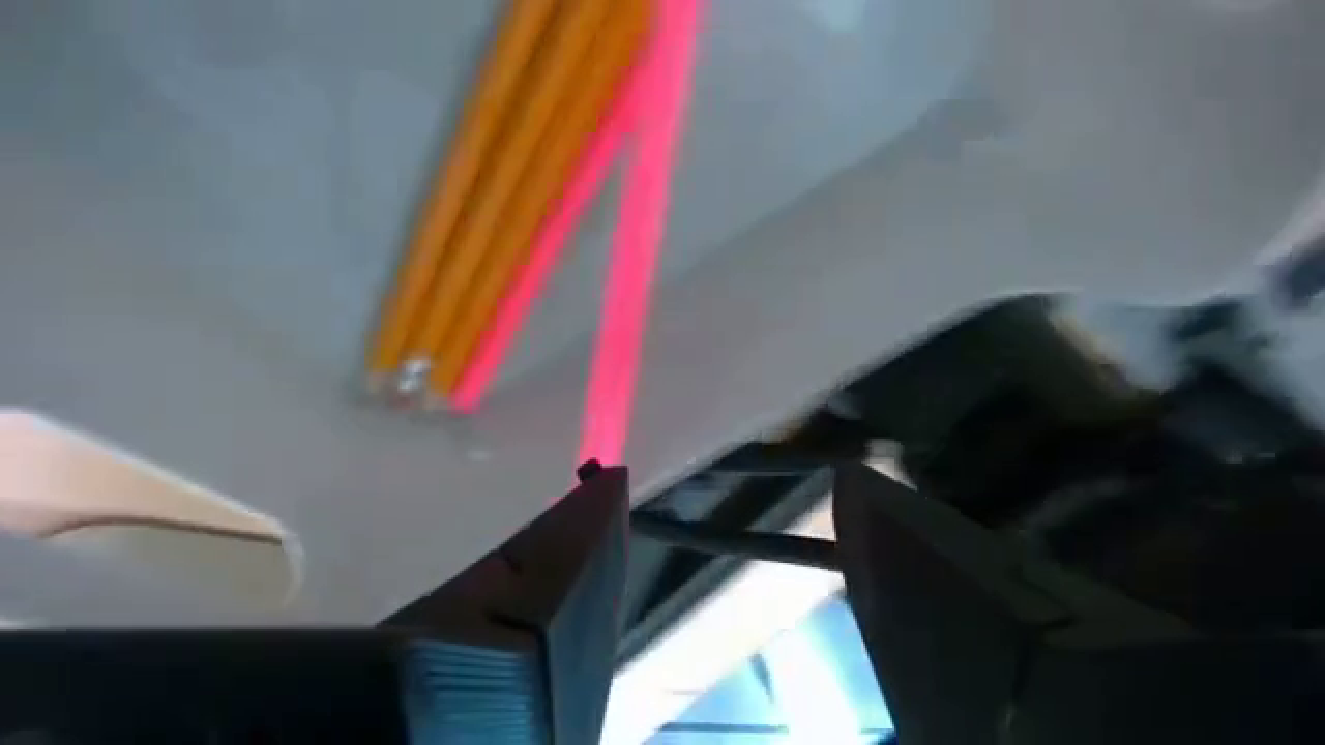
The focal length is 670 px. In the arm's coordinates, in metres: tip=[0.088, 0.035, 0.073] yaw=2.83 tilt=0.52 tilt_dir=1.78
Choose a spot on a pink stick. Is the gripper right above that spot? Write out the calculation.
Pink stick: at (605, 143)
Spot straight below the gripper: (614, 209)
Error right in the picture ~ -0.002 m
Error up in the picture ~ 0.018 m
Picture right, in the arm's axes = (cos(yaw), sin(yaw)) = (cos(2.83), sin(2.83)) = (-0.952, 0.307)
Picture up, in the arm's axes = (-sin(yaw), cos(yaw)) = (-0.307, -0.952)
Move = error right * picture right + error up * picture up = -0.002 * (-0.952, 0.307) + 0.018 * (-0.307, -0.952) = (-0.004, -0.018) m
Goal = tip + move = (0.088, 0.035) + (-0.004, -0.018) = (0.084, 0.017) m
Distance to move = sqrt((-0.004)**2 + (-0.018)**2) = 0.018 m
Lined up (within 0.02 m)? 0.018 < 0.02, so yes
